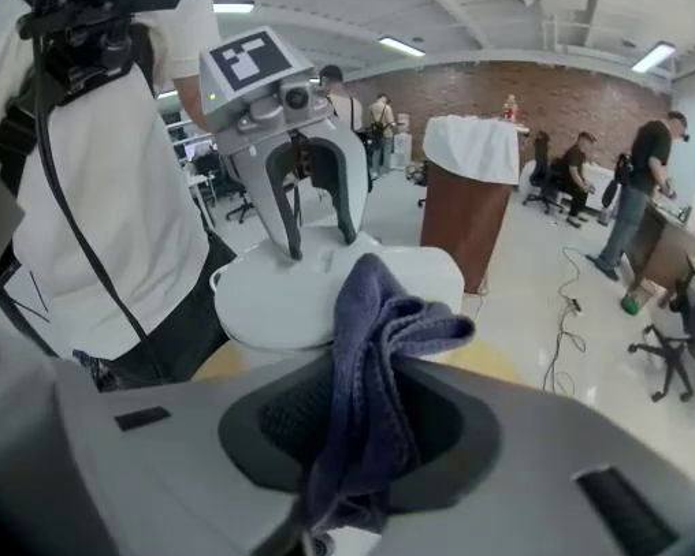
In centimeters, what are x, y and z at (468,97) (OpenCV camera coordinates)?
(221.4, -328.0, 252.0)

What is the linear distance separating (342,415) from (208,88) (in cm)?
23.6

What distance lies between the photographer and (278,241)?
0.138 meters

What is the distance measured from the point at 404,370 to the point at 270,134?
0.183 metres

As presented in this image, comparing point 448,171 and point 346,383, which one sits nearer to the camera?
point 346,383

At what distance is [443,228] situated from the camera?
36.23 inches

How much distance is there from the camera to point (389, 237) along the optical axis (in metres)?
1.956

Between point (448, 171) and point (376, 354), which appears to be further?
point (448, 171)

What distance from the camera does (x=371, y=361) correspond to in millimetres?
95

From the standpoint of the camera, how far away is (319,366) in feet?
0.288

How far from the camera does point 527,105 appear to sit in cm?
192.6

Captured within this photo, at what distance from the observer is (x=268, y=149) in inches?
5.29

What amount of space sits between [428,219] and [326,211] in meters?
1.736

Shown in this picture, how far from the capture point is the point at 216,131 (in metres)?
0.131

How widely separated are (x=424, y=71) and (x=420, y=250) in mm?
4954

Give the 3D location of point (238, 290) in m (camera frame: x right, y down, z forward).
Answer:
(-0.080, 0.010, 0.144)

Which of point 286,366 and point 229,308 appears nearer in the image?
point 286,366
